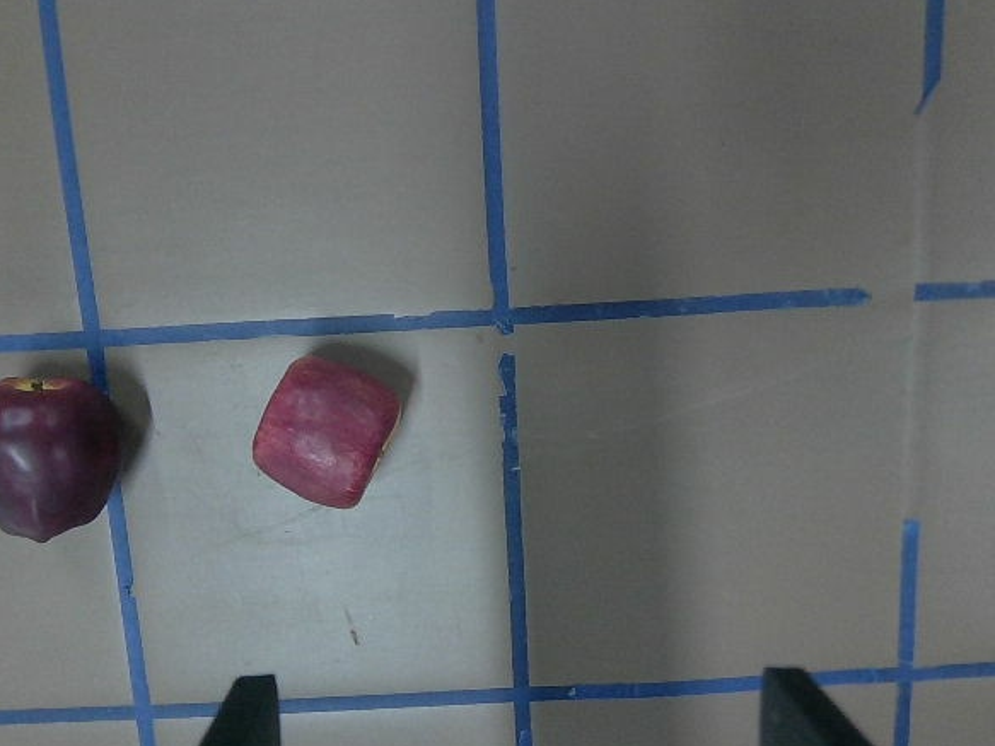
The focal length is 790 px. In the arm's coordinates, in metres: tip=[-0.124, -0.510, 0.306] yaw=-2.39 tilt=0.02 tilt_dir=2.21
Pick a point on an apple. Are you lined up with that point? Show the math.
Apple: pixel (41, 436)
Going straight down, the gripper lands at: (479, 432)
Error right in the picture: about -0.228 m
Error up in the picture: about 0.014 m
Picture right, in the arm's axes = (cos(yaw), sin(yaw)) = (cos(-2.39), sin(-2.39)) = (-0.731, -0.683)
Picture up, in the arm's axes = (-sin(yaw), cos(yaw)) = (0.683, -0.731)
Move = error right * picture right + error up * picture up = -0.228 * (-0.731, -0.683) + 0.014 * (0.683, -0.731) = (0.176, 0.145) m
Target = tip + move = (-0.124, -0.510) + (0.176, 0.145) = (0.052, -0.365) m
Distance to move = sqrt(0.176^2 + 0.145^2) = 0.228 m
Lined up (within 0.02 m)? 0.228 >= 0.02, so no
